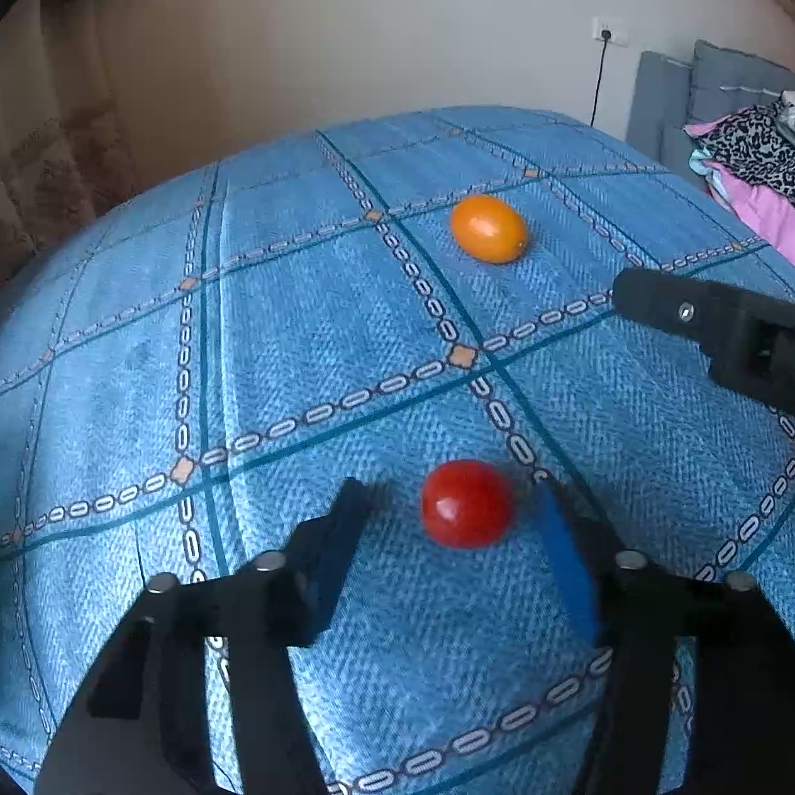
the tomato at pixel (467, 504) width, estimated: 2.5 cm
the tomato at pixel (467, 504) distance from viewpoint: 9.8 cm
